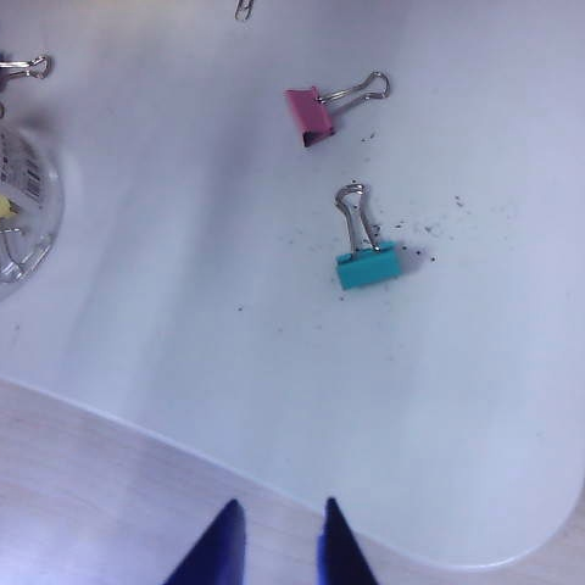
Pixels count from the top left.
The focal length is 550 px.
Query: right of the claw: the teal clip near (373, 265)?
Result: yes
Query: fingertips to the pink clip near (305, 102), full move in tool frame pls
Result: 1.1 centimeters left, then 2.1 centimeters up, then 20.6 centimeters forward
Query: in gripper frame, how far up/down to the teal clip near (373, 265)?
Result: 2.8 centimeters down
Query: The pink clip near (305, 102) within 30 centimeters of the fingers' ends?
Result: yes
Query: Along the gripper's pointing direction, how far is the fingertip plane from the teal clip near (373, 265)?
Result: roughly 13.8 centimeters
